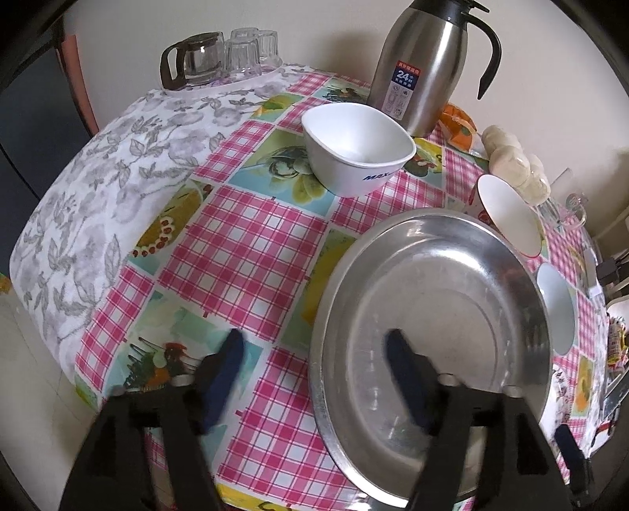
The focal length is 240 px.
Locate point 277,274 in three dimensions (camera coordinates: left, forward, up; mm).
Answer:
(31, 203, -3)

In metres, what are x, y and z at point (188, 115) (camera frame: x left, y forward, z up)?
(0.202, 0.293, 0.251)

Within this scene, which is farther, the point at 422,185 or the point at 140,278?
the point at 422,185

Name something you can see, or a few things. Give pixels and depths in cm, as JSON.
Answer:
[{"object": "round table", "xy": [244, 251], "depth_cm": 20.8}]

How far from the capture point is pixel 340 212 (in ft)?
0.778

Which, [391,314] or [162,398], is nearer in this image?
[162,398]

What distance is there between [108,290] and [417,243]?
29.1 centimetres

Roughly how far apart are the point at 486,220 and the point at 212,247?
0.264 meters

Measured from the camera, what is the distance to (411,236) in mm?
177

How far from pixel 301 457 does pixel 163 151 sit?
1.238 feet

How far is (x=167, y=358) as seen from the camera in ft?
0.523

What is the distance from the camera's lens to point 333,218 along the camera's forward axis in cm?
23.3

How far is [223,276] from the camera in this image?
19.6 centimetres

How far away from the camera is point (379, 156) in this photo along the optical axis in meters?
0.261

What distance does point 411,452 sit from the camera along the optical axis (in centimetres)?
12.2

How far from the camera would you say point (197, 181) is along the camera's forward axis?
0.776 ft

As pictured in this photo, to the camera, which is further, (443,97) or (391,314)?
(443,97)

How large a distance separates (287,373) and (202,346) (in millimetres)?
71
